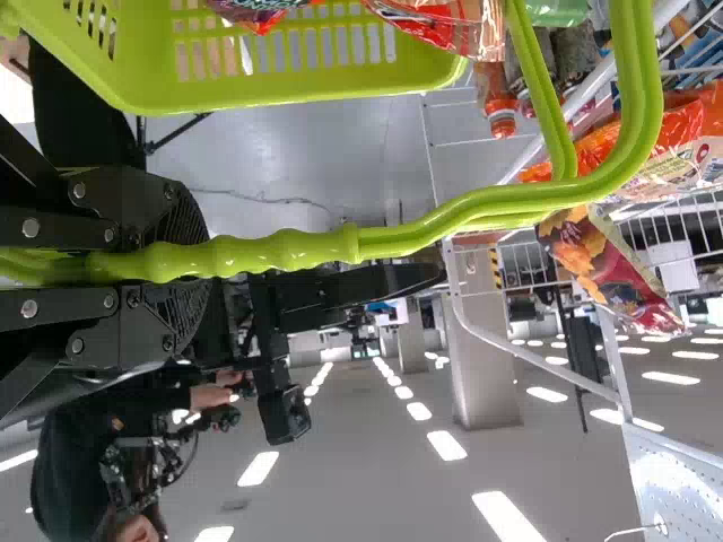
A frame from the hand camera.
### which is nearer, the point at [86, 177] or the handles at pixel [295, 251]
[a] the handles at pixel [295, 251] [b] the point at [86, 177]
[b] the point at [86, 177]

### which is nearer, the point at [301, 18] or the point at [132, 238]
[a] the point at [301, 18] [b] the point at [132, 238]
[b] the point at [132, 238]

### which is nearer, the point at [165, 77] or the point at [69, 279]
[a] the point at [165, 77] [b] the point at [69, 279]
[b] the point at [69, 279]

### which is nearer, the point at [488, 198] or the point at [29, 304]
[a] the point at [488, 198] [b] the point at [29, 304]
[b] the point at [29, 304]

